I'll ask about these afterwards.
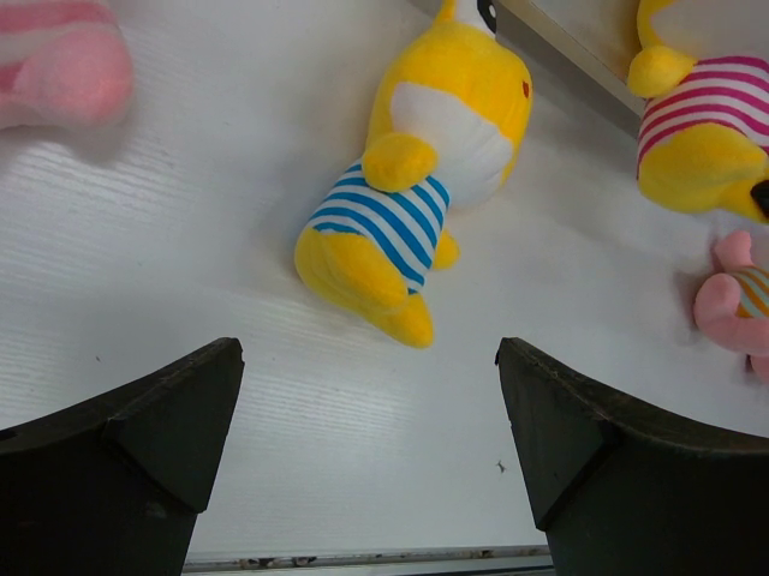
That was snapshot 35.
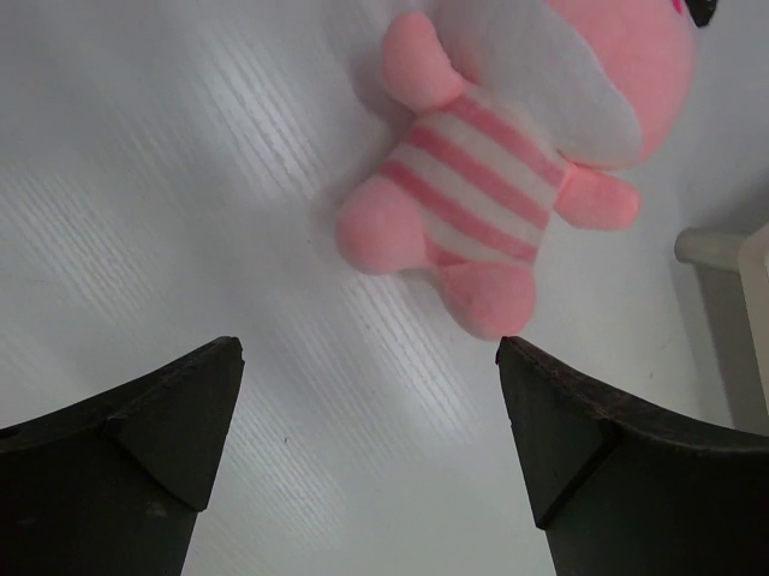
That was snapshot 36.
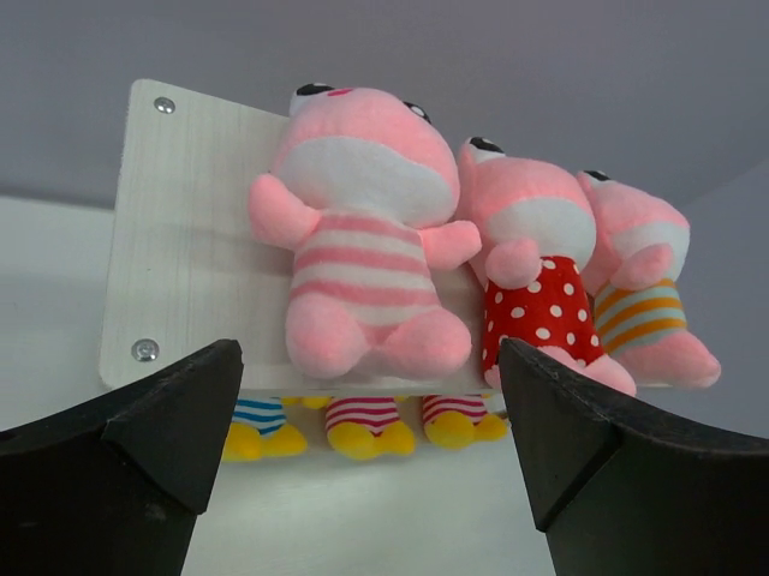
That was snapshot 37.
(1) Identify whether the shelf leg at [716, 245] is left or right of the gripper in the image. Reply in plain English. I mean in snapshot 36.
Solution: Right for the shelf leg at [716, 245].
